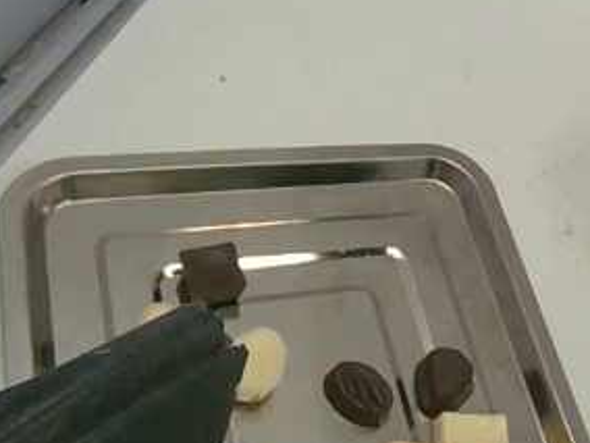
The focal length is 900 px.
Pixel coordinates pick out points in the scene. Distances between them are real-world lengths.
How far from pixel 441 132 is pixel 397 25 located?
0.091 meters

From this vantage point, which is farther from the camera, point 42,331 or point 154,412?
point 42,331

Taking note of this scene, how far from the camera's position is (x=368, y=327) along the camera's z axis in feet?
1.540

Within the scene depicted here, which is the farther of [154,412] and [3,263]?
[3,263]

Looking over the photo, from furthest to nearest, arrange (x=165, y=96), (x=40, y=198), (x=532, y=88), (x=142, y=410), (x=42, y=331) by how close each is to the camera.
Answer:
1. (x=532, y=88)
2. (x=165, y=96)
3. (x=40, y=198)
4. (x=42, y=331)
5. (x=142, y=410)

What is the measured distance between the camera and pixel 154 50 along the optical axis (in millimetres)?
554

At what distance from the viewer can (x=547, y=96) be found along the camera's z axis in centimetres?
59.2

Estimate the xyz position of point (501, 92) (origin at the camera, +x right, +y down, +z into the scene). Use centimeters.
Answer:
(13.7, -8.6, 58.6)

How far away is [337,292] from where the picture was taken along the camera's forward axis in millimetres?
478

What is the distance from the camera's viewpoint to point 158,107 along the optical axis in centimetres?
53.1

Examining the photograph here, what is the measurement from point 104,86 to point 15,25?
0.075 m

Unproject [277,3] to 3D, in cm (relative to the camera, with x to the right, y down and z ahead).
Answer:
(-0.8, -14.0, 59.5)

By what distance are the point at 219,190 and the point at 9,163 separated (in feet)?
0.332

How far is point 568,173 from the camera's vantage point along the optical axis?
1.820ft

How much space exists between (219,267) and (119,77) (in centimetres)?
14.3

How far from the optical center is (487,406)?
45.2cm

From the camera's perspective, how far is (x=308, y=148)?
1.708 feet

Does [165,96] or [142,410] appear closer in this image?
[142,410]

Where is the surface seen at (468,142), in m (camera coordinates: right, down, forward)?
(0.108, -0.049, 0.554)

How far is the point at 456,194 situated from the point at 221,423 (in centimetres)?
39.2

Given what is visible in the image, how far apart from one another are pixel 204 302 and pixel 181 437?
319 mm

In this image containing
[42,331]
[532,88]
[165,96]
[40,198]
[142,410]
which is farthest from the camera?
[532,88]

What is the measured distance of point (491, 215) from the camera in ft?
1.676
